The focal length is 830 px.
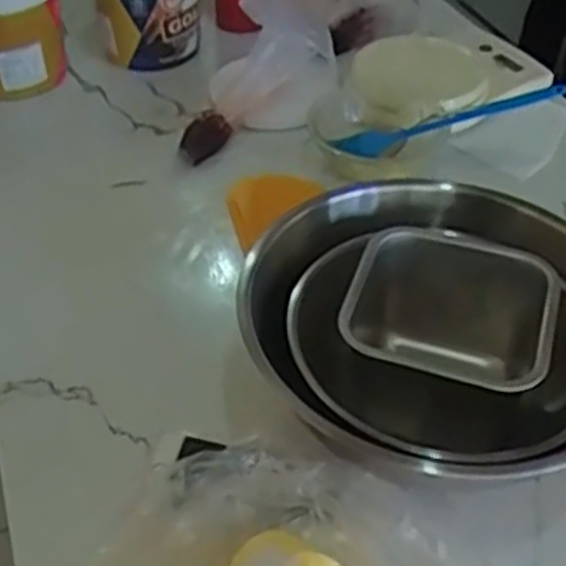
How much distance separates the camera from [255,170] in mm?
768

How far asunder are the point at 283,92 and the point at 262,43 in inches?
2.38

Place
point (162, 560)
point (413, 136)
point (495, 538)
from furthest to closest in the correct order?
1. point (413, 136)
2. point (495, 538)
3. point (162, 560)

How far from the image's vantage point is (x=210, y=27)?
0.94m

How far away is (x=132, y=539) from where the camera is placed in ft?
1.47

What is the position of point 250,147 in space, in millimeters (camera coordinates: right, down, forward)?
(-30, -127, 776)

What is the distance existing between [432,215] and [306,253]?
0.09m

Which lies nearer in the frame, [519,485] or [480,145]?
[519,485]

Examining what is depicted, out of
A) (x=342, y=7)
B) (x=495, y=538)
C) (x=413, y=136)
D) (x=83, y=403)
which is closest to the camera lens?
(x=495, y=538)

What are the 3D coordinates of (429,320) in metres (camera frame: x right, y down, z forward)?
(0.100, 0.025, 0.589)

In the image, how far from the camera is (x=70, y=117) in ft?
2.78

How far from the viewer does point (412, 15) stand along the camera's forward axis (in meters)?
0.87

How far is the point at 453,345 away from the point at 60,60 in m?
0.51

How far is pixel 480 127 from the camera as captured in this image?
792mm

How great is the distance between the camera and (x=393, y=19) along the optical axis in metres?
0.87

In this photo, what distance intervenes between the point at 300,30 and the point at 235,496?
449mm

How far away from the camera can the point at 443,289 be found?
0.58 metres

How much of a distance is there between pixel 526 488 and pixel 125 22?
0.59 metres

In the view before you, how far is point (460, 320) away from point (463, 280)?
30 mm

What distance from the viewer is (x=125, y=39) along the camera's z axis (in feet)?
2.79

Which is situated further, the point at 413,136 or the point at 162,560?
the point at 413,136

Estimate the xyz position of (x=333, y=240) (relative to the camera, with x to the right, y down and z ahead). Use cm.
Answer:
(3.5, -3.0, 58.5)
